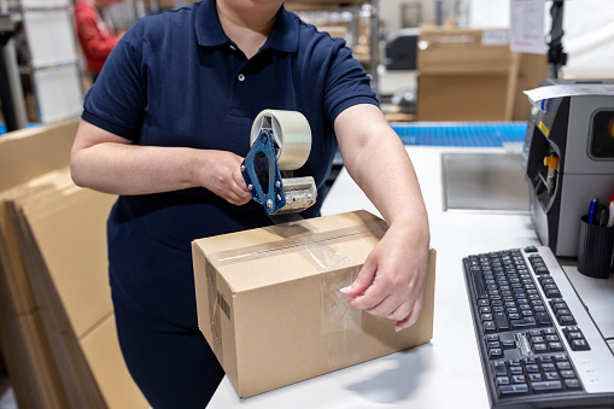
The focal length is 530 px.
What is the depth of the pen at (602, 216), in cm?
101.5
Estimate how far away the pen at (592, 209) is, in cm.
102.3
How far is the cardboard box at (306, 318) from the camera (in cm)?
71.6
